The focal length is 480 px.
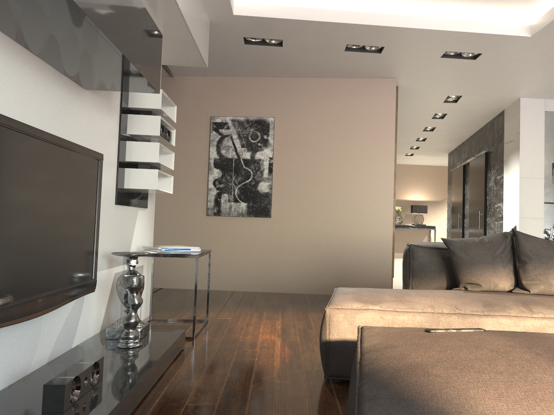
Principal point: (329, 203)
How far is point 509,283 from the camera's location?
9.15ft

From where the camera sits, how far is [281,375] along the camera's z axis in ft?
8.05

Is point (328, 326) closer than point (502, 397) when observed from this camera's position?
No

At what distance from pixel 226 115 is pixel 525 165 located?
12.3ft

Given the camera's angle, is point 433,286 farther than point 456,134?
No

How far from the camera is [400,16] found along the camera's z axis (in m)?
4.07

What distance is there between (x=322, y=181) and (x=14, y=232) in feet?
13.0

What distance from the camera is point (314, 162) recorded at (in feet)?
18.0

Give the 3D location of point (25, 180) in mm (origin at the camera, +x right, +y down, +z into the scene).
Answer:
(-1087, -81, 1704)

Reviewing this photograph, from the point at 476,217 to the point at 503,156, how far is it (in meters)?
1.56

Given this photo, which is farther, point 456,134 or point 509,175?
point 456,134

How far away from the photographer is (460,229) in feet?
30.1

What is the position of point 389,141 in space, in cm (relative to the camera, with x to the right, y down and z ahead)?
(69, -71, 545)

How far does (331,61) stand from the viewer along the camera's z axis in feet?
16.4

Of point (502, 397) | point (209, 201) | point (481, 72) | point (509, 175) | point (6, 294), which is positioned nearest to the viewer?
point (502, 397)

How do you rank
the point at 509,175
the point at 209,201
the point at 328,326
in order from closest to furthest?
the point at 328,326, the point at 209,201, the point at 509,175

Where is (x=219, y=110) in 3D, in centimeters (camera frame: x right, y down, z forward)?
(-129, -109, 560)

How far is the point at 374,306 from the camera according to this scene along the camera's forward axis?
2.35 metres

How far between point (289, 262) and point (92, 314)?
2.88m

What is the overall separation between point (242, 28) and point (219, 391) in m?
3.15

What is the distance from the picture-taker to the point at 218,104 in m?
5.60

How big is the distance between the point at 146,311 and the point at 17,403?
2157 mm

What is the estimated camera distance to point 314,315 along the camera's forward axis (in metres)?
4.14
